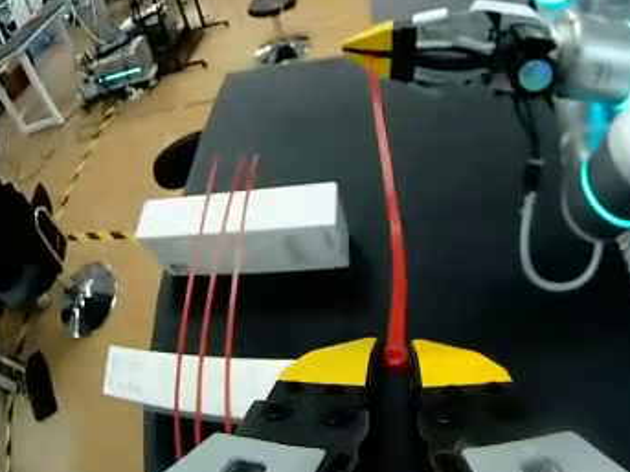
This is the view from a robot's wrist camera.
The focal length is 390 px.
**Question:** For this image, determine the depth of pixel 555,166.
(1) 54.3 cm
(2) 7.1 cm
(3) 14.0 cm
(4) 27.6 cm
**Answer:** (1)

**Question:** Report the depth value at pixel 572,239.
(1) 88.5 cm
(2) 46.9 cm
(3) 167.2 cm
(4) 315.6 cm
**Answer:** (2)

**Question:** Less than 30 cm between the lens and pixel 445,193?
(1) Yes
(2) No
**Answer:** (2)

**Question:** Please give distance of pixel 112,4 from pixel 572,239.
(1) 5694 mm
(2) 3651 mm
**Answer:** (1)

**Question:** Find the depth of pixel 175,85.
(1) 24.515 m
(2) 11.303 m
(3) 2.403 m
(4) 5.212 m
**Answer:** (3)

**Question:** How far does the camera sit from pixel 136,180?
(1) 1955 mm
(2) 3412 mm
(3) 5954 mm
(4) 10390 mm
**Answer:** (1)

